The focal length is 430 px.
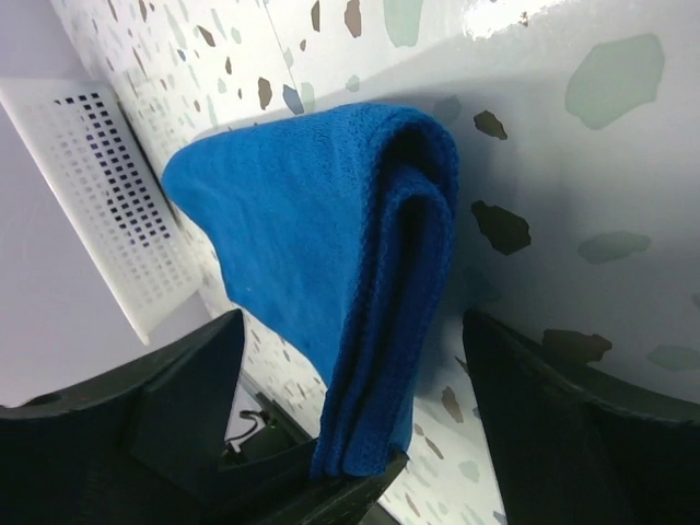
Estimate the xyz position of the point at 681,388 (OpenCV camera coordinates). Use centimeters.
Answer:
(7.4, 2.8, 9.8)

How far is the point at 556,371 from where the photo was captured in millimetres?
90

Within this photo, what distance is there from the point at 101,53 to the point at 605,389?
1.864 ft

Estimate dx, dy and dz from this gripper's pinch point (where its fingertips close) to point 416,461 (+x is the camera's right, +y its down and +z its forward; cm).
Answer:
(3.6, 9.9, 11.1)

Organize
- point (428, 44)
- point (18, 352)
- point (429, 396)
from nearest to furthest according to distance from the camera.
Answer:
point (428, 44), point (429, 396), point (18, 352)

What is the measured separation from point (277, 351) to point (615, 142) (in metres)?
0.391

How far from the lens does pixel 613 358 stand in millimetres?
109

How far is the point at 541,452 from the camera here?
0.087m

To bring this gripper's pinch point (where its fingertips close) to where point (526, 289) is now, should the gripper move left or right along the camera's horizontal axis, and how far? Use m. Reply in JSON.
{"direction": "right", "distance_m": 0.049}

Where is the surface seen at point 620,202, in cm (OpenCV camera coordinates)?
(5.5, -1.4, 9.0)

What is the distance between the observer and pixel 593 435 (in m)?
0.068

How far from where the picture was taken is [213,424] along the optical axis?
11.4 centimetres

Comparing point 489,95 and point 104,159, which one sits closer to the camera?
point 489,95

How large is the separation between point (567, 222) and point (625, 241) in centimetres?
1.3

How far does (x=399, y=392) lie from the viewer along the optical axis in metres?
0.122

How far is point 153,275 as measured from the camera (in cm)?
53.5

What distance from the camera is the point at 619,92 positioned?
80mm

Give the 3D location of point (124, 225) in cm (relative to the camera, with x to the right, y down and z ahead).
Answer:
(-27.9, -5.2, 50.7)

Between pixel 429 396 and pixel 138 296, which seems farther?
pixel 138 296

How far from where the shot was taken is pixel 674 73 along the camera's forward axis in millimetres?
72

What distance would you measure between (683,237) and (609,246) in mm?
15

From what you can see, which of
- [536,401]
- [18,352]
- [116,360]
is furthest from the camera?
[116,360]

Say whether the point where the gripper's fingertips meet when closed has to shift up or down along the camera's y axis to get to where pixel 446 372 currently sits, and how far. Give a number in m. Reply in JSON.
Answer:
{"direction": "down", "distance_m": 0.026}

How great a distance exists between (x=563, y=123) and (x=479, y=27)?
1.15 inches

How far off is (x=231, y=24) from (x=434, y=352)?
172 millimetres

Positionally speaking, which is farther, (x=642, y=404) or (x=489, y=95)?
(x=489, y=95)

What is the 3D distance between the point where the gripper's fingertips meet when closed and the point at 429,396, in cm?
7.9
